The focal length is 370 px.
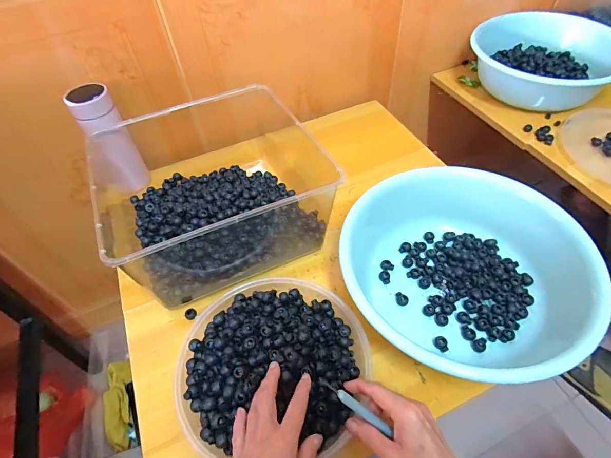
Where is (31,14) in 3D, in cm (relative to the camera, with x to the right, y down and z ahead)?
(-37.9, -29.7, 50.5)

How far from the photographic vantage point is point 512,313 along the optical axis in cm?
48.5

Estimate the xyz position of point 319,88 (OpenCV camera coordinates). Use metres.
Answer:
(0.030, -0.302, 0.785)

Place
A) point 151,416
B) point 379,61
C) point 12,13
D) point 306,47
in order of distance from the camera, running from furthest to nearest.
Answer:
point 379,61, point 306,47, point 12,13, point 151,416

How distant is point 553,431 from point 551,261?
0.575 metres

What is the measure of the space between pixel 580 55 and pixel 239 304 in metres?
0.891

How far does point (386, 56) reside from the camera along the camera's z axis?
797 mm

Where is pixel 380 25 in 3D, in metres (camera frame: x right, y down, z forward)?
(0.152, -0.410, 0.739)

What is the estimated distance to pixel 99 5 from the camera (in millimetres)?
532

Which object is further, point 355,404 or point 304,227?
point 304,227

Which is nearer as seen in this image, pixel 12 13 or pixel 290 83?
pixel 12 13

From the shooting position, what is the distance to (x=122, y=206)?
677 millimetres

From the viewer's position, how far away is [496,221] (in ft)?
1.790

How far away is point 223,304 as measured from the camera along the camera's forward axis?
0.495m

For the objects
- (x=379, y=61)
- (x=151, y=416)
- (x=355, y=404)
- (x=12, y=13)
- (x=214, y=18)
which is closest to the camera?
(x=355, y=404)

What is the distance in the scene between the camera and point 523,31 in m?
0.837

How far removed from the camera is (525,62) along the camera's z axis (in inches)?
31.19

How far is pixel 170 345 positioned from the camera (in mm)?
500

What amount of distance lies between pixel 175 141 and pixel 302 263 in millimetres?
367

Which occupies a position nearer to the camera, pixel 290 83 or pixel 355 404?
pixel 355 404

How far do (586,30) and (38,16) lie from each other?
1001 mm

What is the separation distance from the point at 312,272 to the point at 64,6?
51.7cm

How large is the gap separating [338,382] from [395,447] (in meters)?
0.090
